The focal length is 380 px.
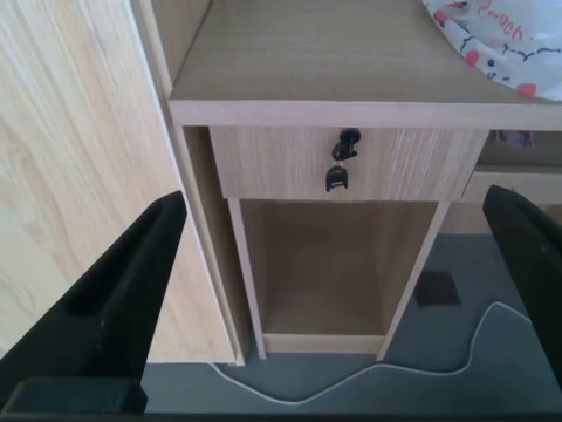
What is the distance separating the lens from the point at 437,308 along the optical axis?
95.9cm

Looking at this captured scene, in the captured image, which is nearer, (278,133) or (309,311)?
(278,133)

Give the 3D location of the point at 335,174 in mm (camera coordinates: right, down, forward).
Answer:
(59, -39, 411)

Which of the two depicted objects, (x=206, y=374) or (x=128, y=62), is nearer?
(x=128, y=62)

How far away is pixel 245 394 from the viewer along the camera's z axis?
832 mm

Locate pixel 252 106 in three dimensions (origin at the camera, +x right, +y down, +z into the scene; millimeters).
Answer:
(-26, -98, 364)

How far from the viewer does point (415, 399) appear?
832 millimetres

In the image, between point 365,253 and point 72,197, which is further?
point 365,253

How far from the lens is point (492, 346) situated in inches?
35.39

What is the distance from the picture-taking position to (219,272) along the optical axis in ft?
1.91

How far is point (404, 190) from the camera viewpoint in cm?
45.2

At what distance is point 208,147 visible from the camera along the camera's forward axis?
18.84 inches

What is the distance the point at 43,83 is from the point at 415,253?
0.50 metres

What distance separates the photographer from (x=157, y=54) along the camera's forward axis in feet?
1.14

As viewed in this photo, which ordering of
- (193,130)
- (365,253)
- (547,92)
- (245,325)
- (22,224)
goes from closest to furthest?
(547,92)
(193,130)
(22,224)
(245,325)
(365,253)

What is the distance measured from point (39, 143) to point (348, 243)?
2.266 ft

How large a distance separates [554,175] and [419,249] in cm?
19.1

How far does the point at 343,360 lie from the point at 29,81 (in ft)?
2.59

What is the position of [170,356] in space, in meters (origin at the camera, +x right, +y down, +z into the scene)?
(-0.220, 0.293, 0.782)

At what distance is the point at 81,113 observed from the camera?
0.37m

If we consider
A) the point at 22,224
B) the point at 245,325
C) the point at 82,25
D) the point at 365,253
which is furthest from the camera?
the point at 365,253

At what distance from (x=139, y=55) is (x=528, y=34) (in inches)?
13.33

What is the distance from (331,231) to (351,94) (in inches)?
24.18
